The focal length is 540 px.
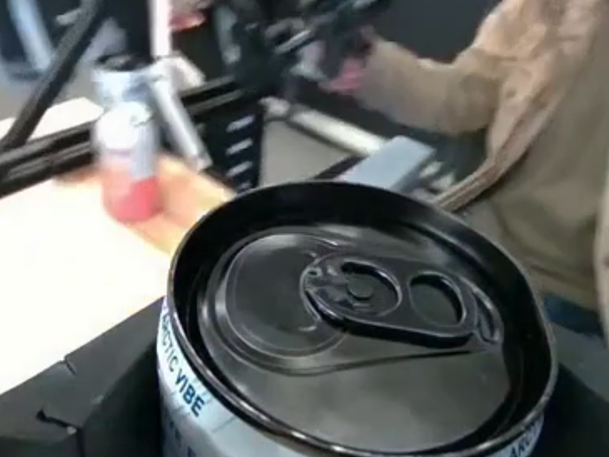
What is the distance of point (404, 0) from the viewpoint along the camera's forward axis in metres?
2.184

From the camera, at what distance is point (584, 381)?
0.070 metres

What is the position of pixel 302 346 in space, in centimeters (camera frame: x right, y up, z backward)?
(0.0, -1.7, -7.6)

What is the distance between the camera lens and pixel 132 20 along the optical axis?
659 mm

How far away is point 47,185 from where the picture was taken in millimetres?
413

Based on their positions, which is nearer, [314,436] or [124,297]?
[314,436]

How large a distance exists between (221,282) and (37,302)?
10.87 inches

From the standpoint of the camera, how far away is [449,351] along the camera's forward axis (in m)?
0.080

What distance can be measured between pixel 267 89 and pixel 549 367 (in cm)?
87.6

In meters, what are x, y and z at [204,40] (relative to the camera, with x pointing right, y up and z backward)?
(-0.524, 0.979, -2.791)

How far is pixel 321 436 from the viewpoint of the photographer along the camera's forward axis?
0.220ft

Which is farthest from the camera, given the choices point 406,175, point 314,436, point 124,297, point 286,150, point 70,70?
point 286,150

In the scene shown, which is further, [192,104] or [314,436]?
[192,104]

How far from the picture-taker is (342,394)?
7.2cm

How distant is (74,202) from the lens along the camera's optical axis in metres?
0.398

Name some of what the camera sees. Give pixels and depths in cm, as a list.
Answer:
- silver can (352, 359): 7.6 cm

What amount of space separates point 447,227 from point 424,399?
0.035 metres

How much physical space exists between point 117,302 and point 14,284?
0.220 ft
